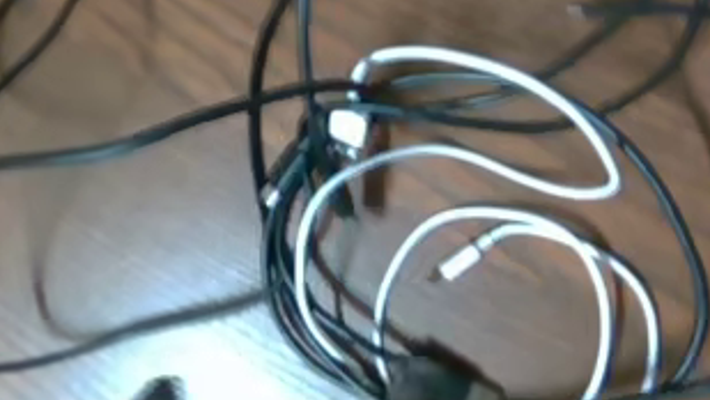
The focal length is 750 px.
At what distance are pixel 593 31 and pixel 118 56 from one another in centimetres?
21.6

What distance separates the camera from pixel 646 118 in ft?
1.005

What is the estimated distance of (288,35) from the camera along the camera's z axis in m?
0.335

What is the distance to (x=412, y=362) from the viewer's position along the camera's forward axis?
327 mm

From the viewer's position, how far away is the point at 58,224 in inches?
14.30

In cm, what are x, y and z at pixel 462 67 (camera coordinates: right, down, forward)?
(4.4, -5.6, 32.0)

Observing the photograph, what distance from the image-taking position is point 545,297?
316 millimetres

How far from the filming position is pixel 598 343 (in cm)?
31.3

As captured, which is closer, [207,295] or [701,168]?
[701,168]

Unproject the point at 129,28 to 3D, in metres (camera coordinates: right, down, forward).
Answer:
(-0.110, -0.083, 0.352)

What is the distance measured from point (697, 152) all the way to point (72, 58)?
28.4cm

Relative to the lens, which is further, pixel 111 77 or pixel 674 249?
pixel 111 77

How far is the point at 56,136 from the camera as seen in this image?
362 millimetres

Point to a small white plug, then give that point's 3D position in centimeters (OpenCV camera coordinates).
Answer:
(348, 127), at (-0.4, -3.2, 32.7)

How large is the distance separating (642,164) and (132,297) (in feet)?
0.769

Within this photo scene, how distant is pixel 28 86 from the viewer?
36.4 centimetres

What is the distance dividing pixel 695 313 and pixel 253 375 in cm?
18.6
